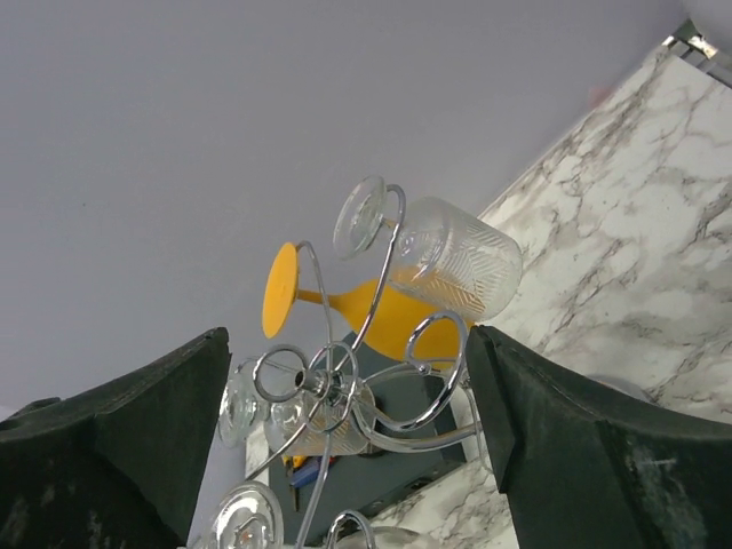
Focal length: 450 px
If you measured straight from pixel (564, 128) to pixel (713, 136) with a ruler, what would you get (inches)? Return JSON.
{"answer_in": 7.6}
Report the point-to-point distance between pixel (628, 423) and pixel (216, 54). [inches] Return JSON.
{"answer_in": 21.6}
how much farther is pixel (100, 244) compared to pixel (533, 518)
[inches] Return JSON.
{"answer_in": 22.0}
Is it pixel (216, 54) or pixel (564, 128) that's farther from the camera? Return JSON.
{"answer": "pixel (564, 128)"}
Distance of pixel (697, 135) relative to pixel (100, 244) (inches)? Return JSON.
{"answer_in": 30.6}
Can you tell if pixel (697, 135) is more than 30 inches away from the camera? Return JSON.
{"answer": false}
